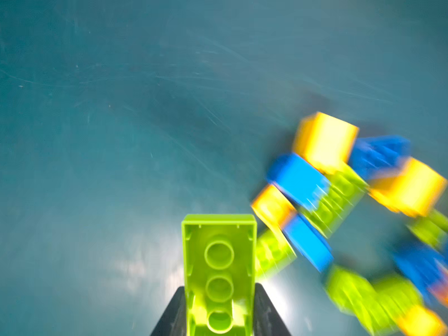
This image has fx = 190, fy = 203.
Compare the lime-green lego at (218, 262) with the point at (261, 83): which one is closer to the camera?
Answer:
the lime-green lego at (218, 262)
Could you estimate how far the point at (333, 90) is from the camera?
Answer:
8.3 inches
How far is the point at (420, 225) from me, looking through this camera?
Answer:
8.8 inches
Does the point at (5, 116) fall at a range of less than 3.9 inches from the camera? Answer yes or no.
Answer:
no
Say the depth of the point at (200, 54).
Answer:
7.6 inches
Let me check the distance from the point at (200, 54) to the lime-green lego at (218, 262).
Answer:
7.1 inches
